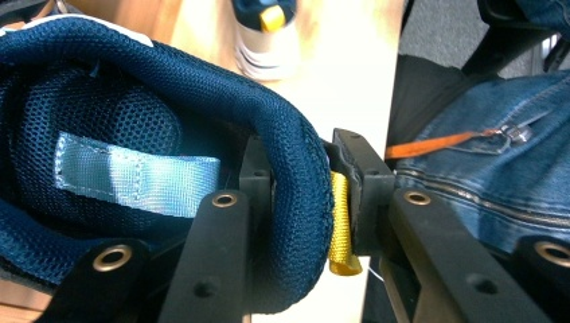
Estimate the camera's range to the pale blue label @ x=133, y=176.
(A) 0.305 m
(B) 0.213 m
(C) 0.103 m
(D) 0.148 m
C
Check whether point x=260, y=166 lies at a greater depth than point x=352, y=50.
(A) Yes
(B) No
B
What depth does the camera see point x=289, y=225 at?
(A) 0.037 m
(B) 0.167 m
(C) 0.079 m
C
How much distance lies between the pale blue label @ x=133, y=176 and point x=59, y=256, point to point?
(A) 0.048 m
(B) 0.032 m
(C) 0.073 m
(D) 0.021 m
B
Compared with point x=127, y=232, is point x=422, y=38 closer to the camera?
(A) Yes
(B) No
B
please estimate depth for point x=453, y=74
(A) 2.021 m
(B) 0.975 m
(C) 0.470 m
C
